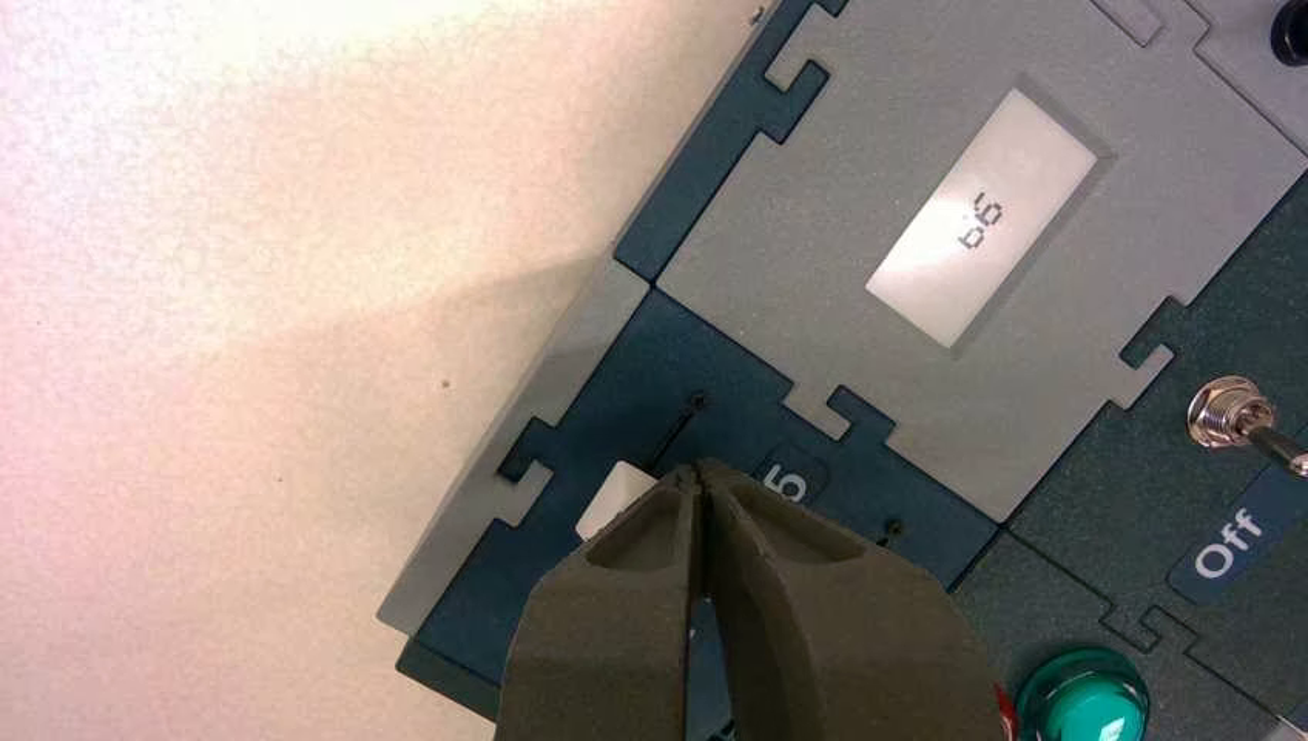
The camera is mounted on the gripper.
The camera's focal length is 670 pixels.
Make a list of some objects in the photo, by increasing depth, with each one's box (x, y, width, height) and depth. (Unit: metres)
- metal toggle switch: [1186, 375, 122, 104], 0.144 m
- green push button: [1016, 648, 133, 93], 0.159 m

